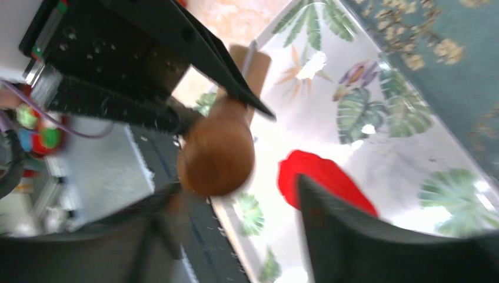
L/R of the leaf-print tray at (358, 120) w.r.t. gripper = right
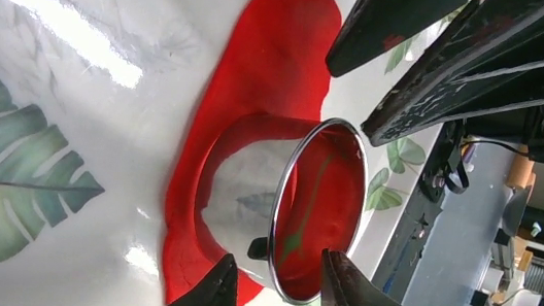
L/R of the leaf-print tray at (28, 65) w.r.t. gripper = left
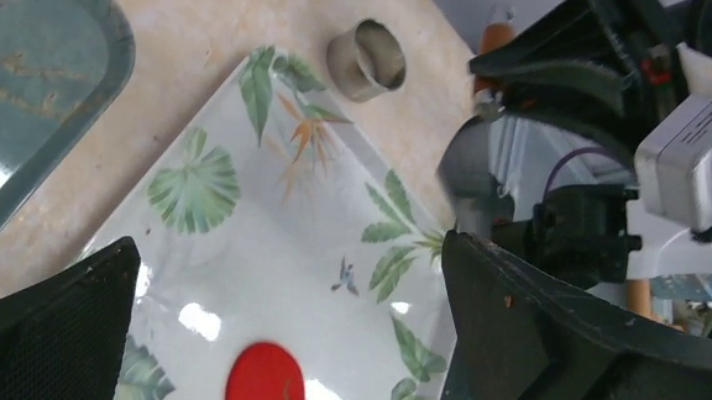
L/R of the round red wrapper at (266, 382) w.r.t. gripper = left
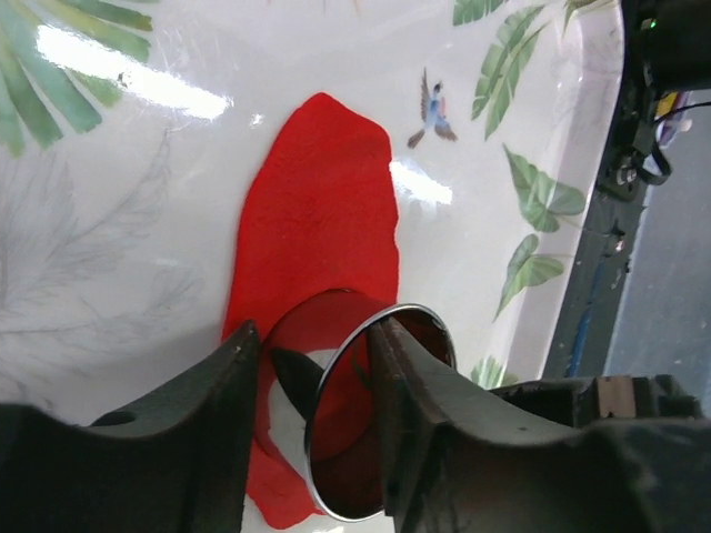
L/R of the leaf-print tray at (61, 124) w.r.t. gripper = left
